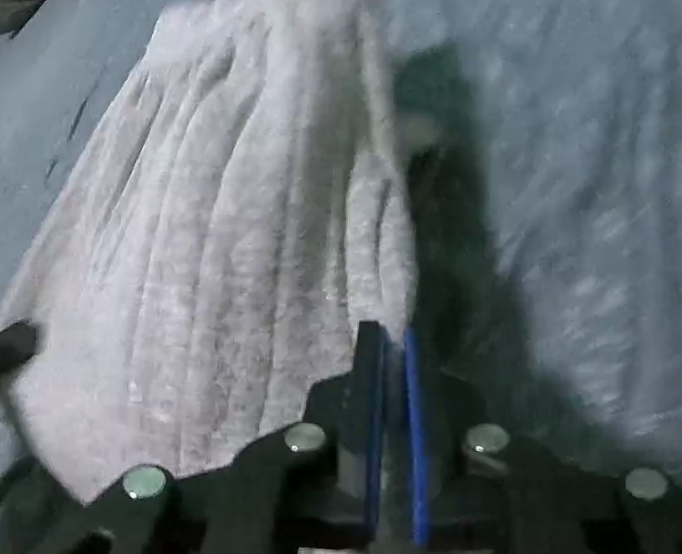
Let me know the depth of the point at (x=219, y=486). 7.3 cm
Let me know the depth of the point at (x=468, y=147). 19.6 cm
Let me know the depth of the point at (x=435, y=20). 23.8 cm
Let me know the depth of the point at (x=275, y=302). 13.5 cm
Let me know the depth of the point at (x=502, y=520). 6.5 cm
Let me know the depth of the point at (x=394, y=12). 25.8 cm
